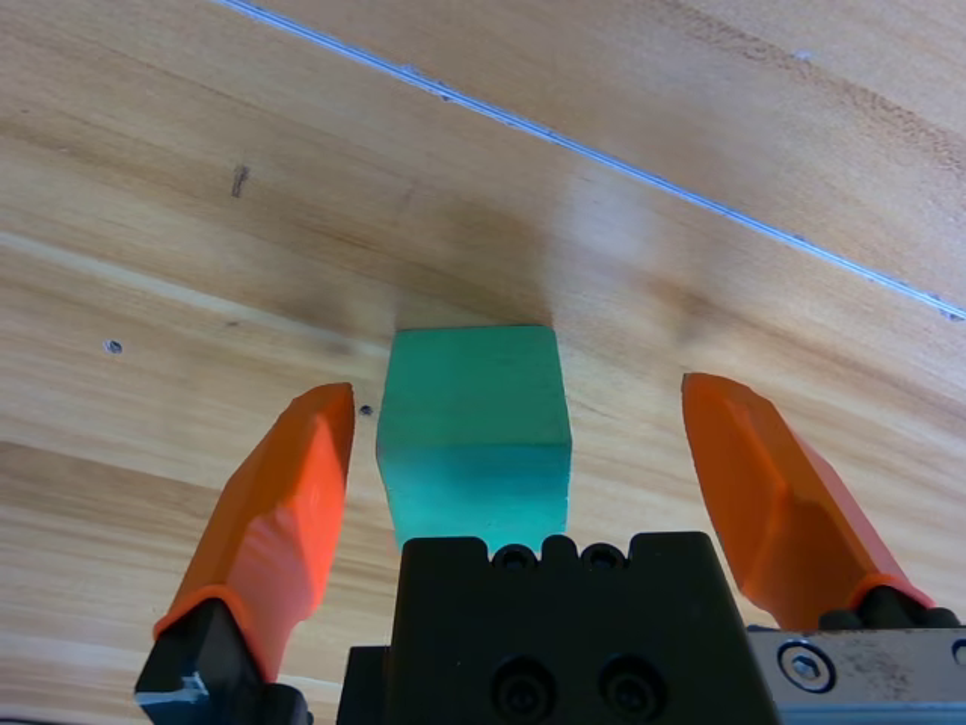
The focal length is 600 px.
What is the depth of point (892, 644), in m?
0.069
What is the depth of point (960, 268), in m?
0.139
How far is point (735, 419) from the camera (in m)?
0.116
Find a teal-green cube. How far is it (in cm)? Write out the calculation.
Position in the image: (474, 423)
Edges: (378, 439), (569, 439)
Apparent size = 569 - 378 = 191 px
Real size ≈ 3.8 cm
Depth = focal length × real size / apparent size = 600 × 3.8 / 191 = 11.9 cm
